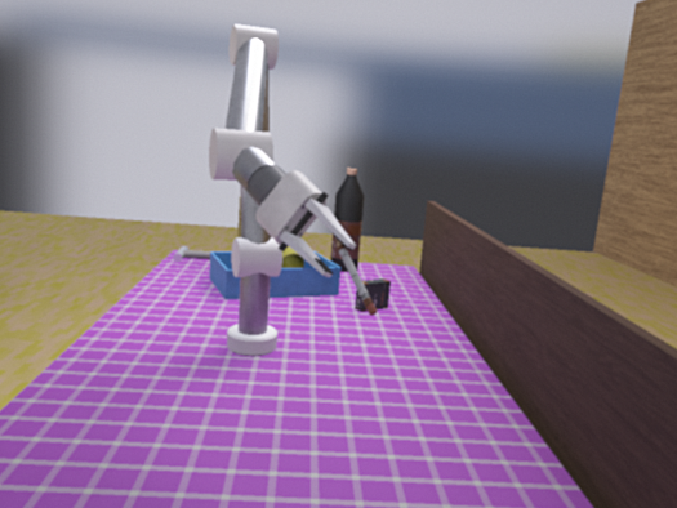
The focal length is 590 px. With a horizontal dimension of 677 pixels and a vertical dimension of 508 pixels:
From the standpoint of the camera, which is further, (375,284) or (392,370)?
(375,284)

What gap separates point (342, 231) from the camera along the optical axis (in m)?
0.73

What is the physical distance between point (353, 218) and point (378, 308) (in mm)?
407

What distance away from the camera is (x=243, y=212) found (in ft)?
3.60

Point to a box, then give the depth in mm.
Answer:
(375, 293), 1440 mm

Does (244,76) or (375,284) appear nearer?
(244,76)

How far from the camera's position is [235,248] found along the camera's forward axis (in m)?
1.10

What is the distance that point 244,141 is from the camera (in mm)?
828

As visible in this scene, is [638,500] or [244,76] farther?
[244,76]

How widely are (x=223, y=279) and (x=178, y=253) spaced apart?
0.38m

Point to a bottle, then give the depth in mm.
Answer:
(348,217), 1776 mm

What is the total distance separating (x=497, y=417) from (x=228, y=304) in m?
0.70

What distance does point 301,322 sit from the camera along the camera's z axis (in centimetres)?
131.4

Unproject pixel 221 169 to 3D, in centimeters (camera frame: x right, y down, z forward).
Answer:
(-16.4, -11.8, 82.3)

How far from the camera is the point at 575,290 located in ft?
2.91

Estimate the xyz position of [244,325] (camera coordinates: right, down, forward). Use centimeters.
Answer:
(-17.7, 13.5, 111.3)

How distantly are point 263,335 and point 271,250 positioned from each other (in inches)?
6.47

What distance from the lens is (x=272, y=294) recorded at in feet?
4.86

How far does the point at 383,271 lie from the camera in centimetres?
186.2
